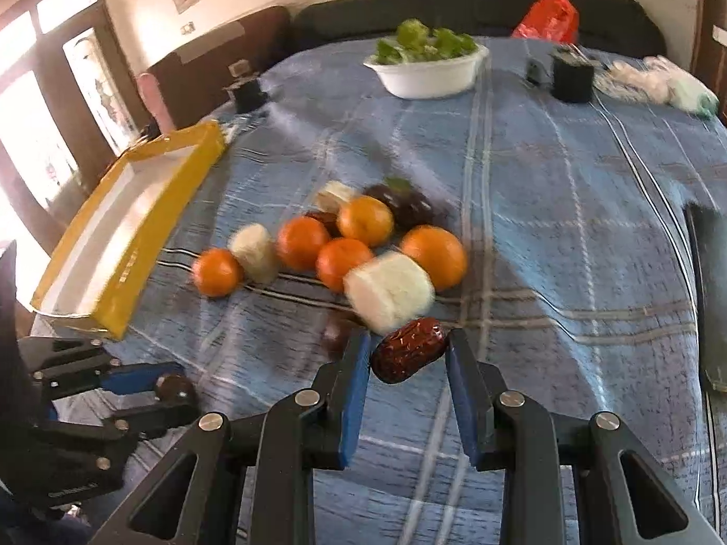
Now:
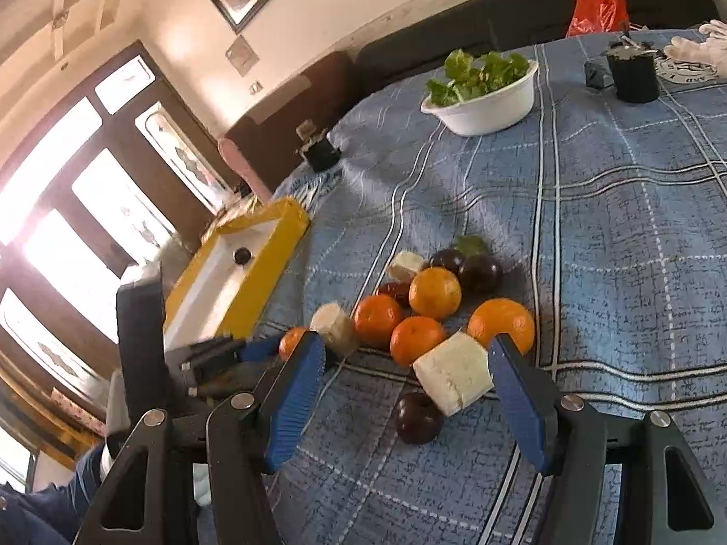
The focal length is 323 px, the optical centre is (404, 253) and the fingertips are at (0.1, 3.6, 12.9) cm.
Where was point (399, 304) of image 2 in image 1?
[326, 227]
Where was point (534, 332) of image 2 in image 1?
[467, 260]
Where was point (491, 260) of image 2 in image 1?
[422, 198]
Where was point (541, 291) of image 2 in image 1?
[472, 228]
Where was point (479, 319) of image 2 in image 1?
[413, 241]
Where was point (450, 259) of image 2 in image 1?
[380, 194]
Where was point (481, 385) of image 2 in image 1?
[418, 301]
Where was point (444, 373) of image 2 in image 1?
[380, 282]
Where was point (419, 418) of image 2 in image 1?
[346, 341]
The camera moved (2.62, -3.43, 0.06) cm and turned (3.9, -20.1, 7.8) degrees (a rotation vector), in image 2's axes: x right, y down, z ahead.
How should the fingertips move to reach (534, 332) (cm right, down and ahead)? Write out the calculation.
Match in image 1: (467, 260)
Lens distortion: too large to triangulate
Depth ≈ 15.8 cm
Right of the camera ≈ 6.9 cm
Down from the camera ≈ 4.2 cm
From the fingertips = (right, down, depth) - fingertips = (6.9, 4.2, 15.8) - (0.1, 3.6, 12.9) = (6.8, 0.6, 2.9) cm
Is that point where the fingertips would close? no
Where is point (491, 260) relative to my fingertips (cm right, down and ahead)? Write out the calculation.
Match in image 1: (422, 198)
Lens distortion: small
Corrected for the turn = (422, 198) rotated by (-3.9, 20.1, -7.8) degrees = (535, 207)
Parallax in y = 207 - 260 = -53 px
Pixels from centre = 207 - 253 = -46 px
Depth = (focal length * move down - pixels from centre * move ahead) / parallax = (323 * (-3.43) - (-46) * 0.06) / (-53) = (-1107.89 - (-2.76)) / (-53) = -1105.13 / (-53) = 20.9 cm
Right of the camera ≈ 5.8 cm
Down from the camera ≈ 0.4 cm
From the fingertips = (right, down, depth) - fingertips = (5.8, 0.4, 20.9) - (0.1, 3.6, 12.9) = (5.7, -3.2, 8.0) cm
Is that point where the fingertips would close? no
